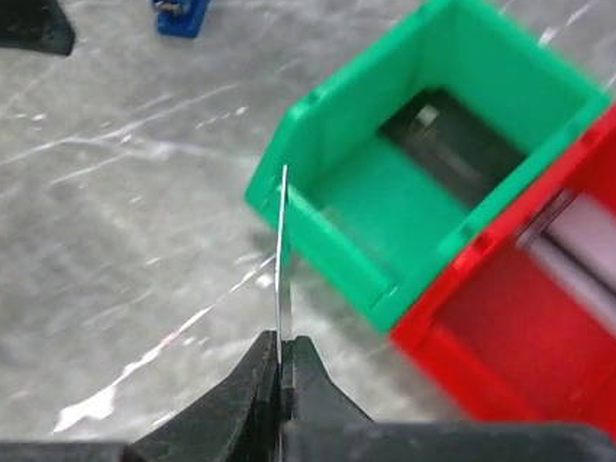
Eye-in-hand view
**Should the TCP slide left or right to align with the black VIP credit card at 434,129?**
right

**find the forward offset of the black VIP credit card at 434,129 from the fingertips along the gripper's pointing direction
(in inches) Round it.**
10 inches

